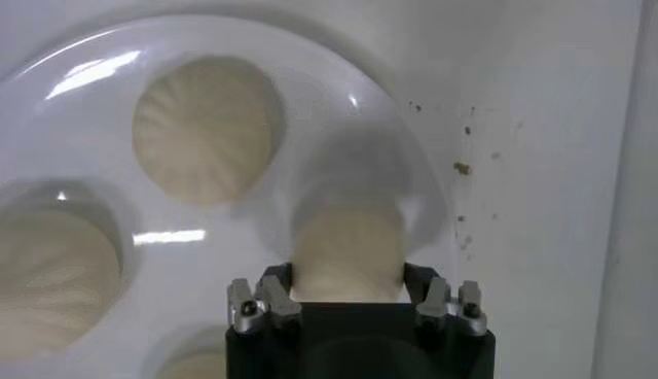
**how far behind point [336, 289], depth-wise, is point [540, 116]? Say it as you would aloud.**
six centimetres

**Which is further off, point [414, 168] or point [597, 177]?**
point [597, 177]

**How much further from the lens than point [481, 352] is the plate located at [309, 134]? Say it as you would aloud.**
ten centimetres

**What is the distance between the camera and point [103, 156]? Say it as you would aloud.**
twenty-one centimetres

**10 centimetres — is point [140, 162] closer than that to the camera?**
no

